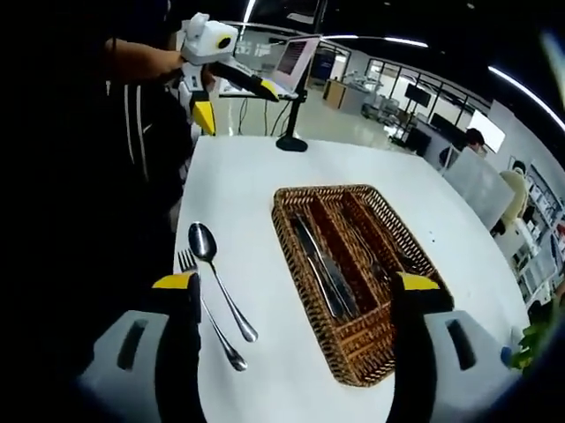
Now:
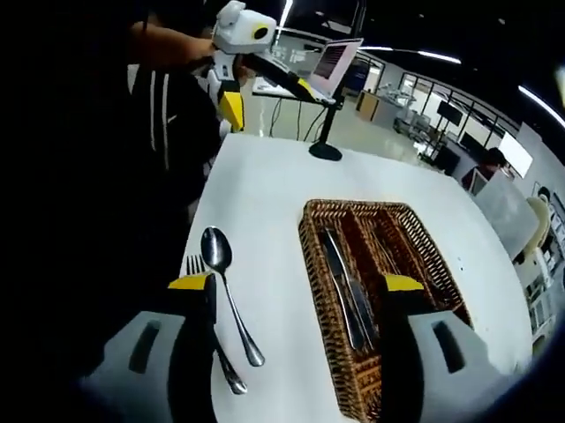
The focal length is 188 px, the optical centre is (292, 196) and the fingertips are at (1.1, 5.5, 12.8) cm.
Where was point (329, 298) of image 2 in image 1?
[303, 271]
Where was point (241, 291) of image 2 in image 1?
[228, 277]
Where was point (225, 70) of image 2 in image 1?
[194, 81]
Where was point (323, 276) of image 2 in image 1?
[296, 253]
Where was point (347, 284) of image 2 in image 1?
[320, 260]
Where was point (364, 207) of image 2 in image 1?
[329, 191]
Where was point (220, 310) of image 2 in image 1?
[211, 299]
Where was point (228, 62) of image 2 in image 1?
[196, 72]
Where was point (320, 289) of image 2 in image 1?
[296, 265]
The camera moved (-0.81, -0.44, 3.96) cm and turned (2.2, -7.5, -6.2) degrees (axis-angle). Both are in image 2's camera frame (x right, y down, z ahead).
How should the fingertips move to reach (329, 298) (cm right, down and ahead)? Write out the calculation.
Same point in image 1: (303, 271)
Lens distortion: too large to triangulate
Depth by eye ≈ 18.9 cm
Right of the camera ≈ 4.3 cm
Down from the camera ≈ 11.7 cm
Offset = (right, down, depth) − fingertips = (4.3, 11.7, 18.9) − (1.1, 5.5, 12.8) = (3.2, 6.2, 6.1) cm
If I closed now, would that point be between the fingertips? no
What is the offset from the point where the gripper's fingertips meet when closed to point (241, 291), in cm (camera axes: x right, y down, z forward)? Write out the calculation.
Same point in image 1: (228, 277)
Lens distortion: too large to triangulate
Depth by eye ≈ 21.3 cm
Right of the camera ≈ -6.6 cm
Down from the camera ≈ 12.3 cm
Offset = (right, down, depth) − fingertips = (-6.6, 12.3, 21.3) − (1.1, 5.5, 12.8) = (-7.7, 6.8, 8.5) cm
If I closed now, would that point be between the fingertips? no
